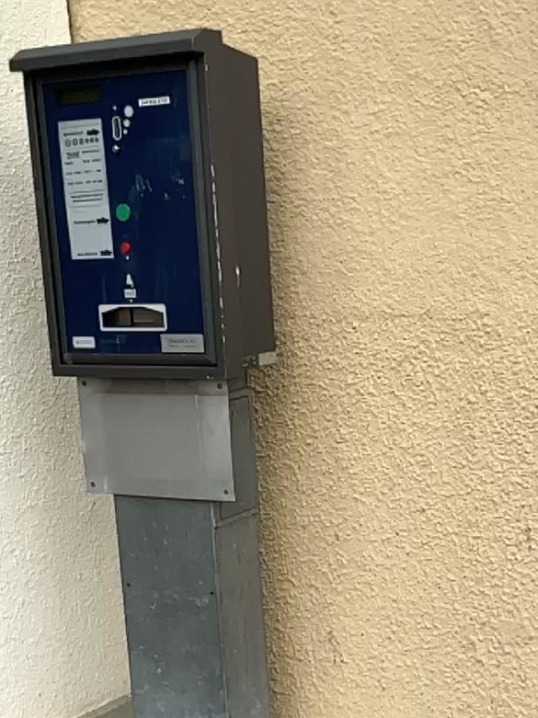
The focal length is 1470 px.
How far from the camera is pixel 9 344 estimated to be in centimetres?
340

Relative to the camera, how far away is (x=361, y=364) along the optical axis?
3.36 metres

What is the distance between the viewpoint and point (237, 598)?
3455mm

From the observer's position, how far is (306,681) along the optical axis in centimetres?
353

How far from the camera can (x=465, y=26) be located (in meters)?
3.14

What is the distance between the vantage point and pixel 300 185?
3391mm

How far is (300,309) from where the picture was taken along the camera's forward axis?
343 cm
